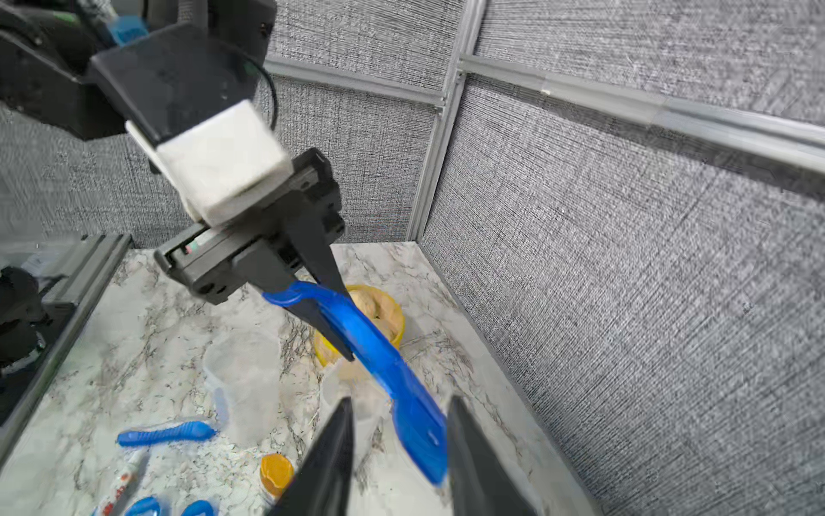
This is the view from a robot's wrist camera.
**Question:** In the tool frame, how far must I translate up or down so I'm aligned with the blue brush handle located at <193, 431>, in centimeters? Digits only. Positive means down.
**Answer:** 28.4

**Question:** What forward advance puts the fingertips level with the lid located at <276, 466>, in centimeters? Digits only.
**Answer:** 10.0

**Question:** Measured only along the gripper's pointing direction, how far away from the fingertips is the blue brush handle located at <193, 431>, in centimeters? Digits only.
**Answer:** 17.8

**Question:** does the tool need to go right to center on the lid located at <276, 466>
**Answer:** No

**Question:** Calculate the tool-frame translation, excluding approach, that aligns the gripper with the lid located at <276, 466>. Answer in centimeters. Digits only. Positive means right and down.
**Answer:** -12.4, 21.5

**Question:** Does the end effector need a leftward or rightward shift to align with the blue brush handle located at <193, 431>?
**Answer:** left

